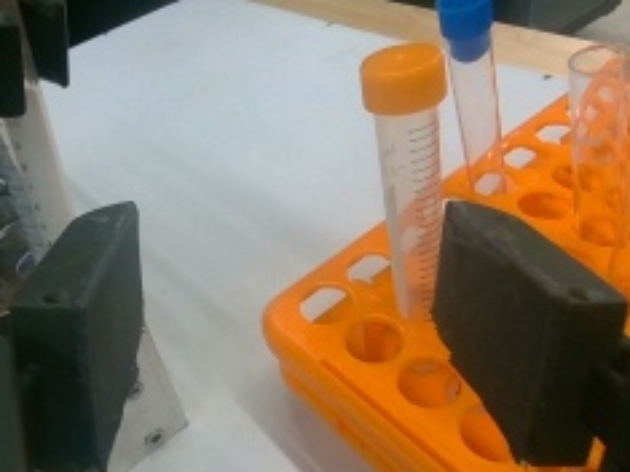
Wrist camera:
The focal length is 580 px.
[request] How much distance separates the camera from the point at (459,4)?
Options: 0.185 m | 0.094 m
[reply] 0.185 m
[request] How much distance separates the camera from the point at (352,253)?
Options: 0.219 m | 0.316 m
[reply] 0.219 m
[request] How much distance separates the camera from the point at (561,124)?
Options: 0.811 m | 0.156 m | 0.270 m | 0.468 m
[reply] 0.270 m
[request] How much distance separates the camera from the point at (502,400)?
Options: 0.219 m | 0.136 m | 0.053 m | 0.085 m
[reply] 0.085 m
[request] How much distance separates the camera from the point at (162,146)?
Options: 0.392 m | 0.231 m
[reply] 0.392 m
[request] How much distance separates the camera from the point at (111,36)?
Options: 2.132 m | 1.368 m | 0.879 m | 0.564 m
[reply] 0.564 m
